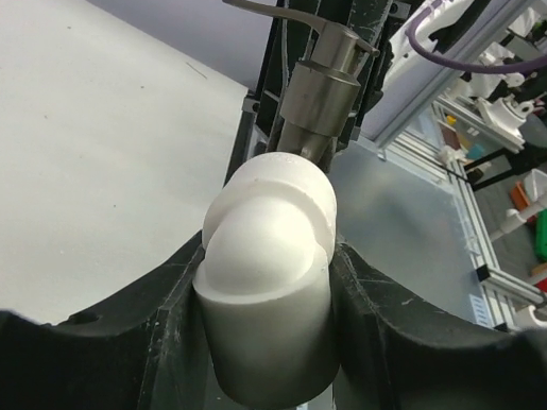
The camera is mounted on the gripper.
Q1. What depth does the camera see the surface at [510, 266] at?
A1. I'd estimate 2.463m.

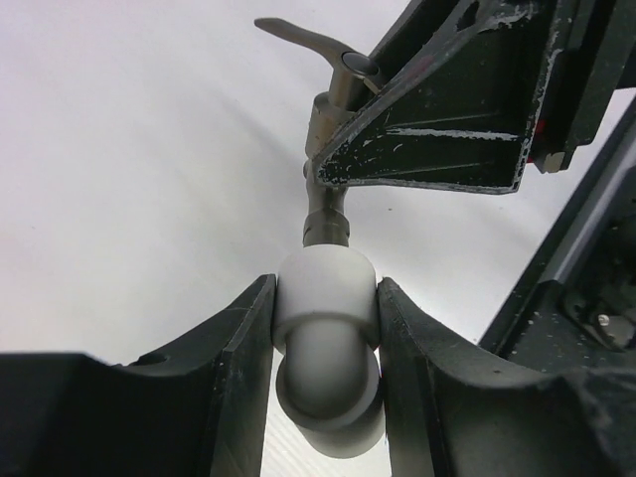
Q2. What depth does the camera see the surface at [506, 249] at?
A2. I'd estimate 0.344m.

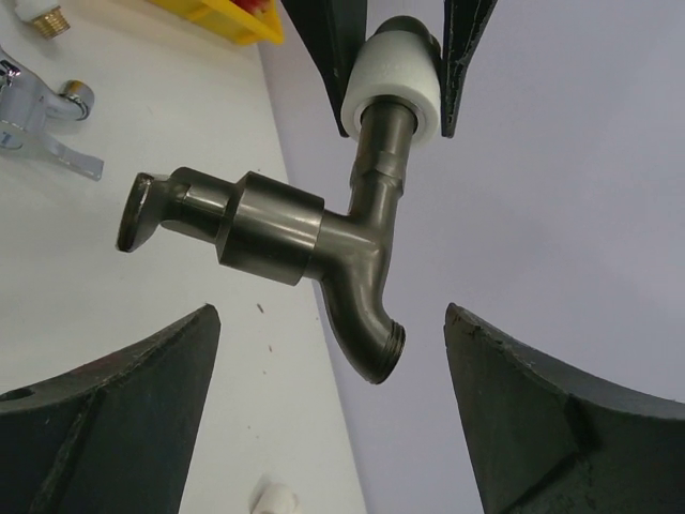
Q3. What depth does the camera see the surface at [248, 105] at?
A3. I'd estimate 0.607m.

